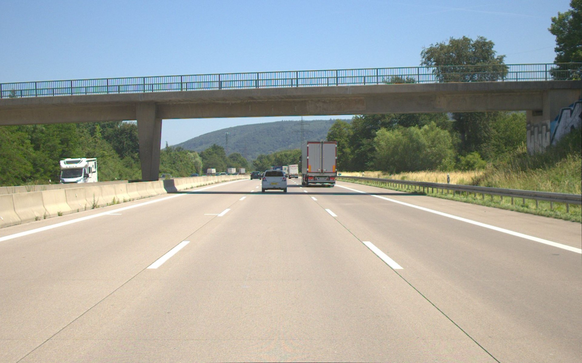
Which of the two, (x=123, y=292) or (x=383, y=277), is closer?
(x=123, y=292)

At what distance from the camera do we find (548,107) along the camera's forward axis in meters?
62.1

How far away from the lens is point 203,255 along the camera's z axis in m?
18.1

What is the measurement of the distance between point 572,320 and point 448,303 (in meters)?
1.67

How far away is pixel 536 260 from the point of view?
1753cm

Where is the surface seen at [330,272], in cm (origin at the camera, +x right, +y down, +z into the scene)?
(61, 139, 1526)

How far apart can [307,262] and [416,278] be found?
278cm

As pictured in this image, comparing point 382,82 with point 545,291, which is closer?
point 545,291

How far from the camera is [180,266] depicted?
15992mm

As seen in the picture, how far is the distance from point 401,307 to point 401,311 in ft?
1.43

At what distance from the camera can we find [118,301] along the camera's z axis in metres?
12.0

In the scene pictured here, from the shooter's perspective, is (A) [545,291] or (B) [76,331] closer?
(B) [76,331]

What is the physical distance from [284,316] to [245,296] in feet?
6.06

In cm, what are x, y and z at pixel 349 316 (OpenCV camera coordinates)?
(62, 142, 1070)

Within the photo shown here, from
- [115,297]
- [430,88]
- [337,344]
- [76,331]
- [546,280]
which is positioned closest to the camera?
[337,344]

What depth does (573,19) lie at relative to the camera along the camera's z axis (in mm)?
72809

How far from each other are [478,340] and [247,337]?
6.77ft

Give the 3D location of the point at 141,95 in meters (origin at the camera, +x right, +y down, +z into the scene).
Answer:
(-9.35, -5.19, 65.79)

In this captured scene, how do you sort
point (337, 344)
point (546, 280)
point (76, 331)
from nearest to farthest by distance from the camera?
1. point (337, 344)
2. point (76, 331)
3. point (546, 280)

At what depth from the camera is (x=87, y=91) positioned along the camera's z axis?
66.8m

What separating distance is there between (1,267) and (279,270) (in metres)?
4.28

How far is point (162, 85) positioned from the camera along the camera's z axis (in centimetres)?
6572

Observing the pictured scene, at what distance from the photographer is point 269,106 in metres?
65.9
